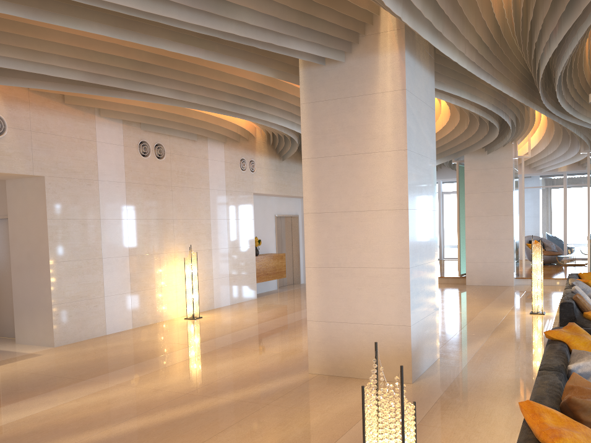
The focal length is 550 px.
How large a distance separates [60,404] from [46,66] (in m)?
3.69

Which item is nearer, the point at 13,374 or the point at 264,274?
the point at 13,374

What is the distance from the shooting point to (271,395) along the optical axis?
18.3 feet

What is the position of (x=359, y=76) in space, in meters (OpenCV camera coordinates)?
(0.69, -1.57, 6.04)

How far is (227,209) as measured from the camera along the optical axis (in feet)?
41.2

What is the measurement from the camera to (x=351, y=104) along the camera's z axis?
6.08 metres

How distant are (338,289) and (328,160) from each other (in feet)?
4.77

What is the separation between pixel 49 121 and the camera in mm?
8586

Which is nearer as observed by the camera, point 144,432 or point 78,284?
point 144,432

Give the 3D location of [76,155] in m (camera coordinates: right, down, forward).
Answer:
(-3.48, -1.04, 8.99)

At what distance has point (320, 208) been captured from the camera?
6.26 meters

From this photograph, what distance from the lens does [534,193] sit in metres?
21.0

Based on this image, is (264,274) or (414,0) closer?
(414,0)

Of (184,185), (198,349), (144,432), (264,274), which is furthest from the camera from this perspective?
(264,274)

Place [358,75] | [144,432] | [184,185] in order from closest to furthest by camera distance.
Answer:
[144,432] → [358,75] → [184,185]

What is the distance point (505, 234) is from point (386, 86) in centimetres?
976

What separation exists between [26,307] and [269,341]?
3.87 m

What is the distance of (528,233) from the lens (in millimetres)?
21133

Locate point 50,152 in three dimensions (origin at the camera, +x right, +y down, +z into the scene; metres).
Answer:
(-3.71, -1.04, 8.57)

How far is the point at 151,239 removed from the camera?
10388mm

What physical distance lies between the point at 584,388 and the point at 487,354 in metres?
3.62

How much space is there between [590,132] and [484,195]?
3.04m

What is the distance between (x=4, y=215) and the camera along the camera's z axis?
9.23m
